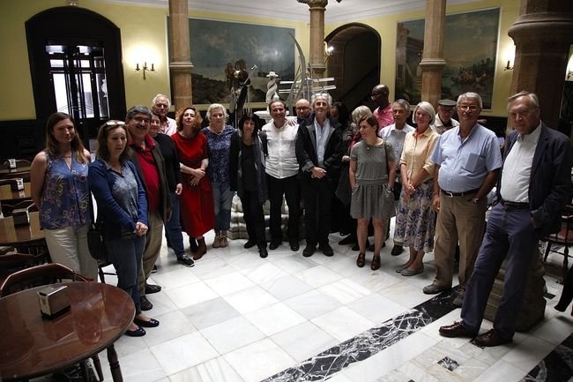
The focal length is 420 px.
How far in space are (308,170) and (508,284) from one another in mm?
2211

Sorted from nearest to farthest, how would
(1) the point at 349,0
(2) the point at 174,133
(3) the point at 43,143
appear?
(2) the point at 174,133, (3) the point at 43,143, (1) the point at 349,0

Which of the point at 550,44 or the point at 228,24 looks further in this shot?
the point at 228,24

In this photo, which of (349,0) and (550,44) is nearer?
(550,44)

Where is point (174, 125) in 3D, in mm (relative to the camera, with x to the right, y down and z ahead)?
(-1304, -757, 4902)

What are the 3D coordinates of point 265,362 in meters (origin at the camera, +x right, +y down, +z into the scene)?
(-0.14, 1.18, 2.91)

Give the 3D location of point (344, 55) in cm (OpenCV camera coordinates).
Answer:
(203, -478, 1488)

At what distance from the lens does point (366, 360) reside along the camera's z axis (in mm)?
2906

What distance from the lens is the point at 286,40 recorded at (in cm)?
1313

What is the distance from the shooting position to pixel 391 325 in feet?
11.0

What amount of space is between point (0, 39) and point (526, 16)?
9896 mm

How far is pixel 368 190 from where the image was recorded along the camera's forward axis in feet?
13.8

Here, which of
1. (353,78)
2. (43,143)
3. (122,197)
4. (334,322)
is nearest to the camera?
(122,197)

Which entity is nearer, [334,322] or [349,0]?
[334,322]

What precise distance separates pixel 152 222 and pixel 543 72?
10.8 ft

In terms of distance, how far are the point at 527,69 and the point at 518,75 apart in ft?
0.24

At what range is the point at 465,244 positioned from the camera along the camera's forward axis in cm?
354

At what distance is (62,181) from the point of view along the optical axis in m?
2.87

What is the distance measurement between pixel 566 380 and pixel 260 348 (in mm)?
2008

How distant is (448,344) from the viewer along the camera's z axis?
3070mm

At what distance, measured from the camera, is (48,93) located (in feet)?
31.6

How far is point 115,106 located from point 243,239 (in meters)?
6.92

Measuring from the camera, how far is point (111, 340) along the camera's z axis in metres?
1.88
